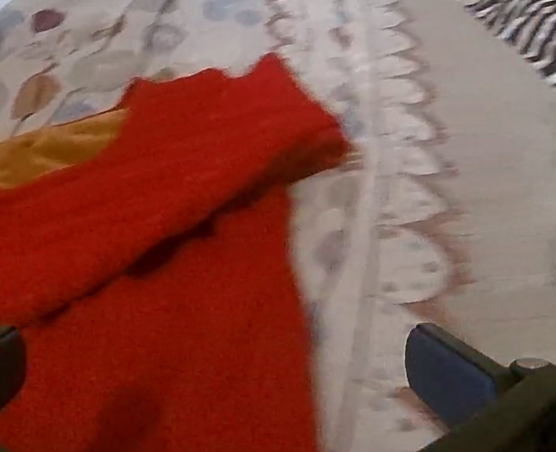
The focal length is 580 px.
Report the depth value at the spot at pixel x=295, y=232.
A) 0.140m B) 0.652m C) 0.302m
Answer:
C
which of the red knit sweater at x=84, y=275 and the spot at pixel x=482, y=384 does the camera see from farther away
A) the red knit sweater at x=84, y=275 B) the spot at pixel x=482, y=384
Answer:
A
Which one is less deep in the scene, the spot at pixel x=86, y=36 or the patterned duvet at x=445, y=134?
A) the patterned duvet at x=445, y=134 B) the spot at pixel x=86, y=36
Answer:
A
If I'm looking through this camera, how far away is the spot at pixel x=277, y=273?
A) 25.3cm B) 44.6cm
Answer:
A
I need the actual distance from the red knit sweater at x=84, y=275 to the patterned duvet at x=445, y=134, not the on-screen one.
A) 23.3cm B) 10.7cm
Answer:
A
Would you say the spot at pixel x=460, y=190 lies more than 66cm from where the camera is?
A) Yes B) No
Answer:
B
